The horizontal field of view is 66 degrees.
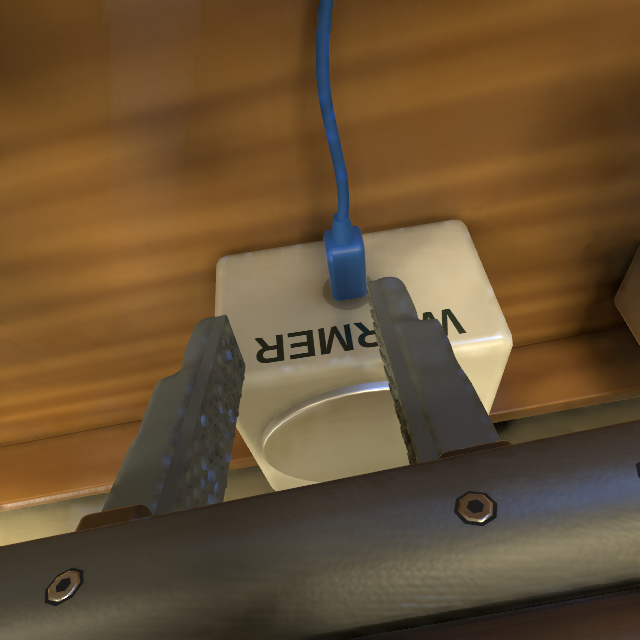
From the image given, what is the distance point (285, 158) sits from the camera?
0.655ft

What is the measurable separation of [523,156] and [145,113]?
153mm

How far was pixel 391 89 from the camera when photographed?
0.182 metres

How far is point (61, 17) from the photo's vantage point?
15.3 cm

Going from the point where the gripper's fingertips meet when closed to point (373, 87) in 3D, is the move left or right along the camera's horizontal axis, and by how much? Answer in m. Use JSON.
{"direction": "right", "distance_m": 0.024}

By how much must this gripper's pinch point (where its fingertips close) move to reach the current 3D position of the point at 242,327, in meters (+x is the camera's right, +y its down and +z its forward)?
(-0.027, 0.001, 0.054)

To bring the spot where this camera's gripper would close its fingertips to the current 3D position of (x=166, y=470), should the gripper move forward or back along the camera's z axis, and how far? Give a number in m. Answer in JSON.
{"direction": "back", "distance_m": 0.059}

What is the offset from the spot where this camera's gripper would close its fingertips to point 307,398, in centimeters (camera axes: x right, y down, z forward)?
(0.0, 3.1, 5.1)

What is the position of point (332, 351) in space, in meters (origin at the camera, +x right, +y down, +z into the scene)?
(0.005, 0.012, 0.194)

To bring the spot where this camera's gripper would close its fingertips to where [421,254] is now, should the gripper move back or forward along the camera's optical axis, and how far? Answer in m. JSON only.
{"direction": "forward", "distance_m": 0.067}

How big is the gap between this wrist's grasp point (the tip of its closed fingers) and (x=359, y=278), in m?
0.052

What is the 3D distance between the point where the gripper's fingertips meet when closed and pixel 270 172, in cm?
8.2

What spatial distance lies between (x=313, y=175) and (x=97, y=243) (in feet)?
0.337

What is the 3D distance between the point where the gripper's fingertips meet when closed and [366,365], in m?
0.048

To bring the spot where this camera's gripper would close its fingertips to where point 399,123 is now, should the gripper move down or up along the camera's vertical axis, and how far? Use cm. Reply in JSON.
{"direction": "up", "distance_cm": 7.8}

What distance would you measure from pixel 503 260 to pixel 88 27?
209 mm

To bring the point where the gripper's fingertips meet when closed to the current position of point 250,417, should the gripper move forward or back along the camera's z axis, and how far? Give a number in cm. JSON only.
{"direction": "forward", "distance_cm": 5.9}

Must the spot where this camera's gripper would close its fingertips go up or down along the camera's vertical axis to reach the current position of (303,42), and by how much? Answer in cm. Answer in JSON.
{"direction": "up", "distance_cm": 9.4}

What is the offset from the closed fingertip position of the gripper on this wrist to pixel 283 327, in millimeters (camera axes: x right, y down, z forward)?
(-10, 1, 51)

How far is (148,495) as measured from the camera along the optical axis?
8.8 cm
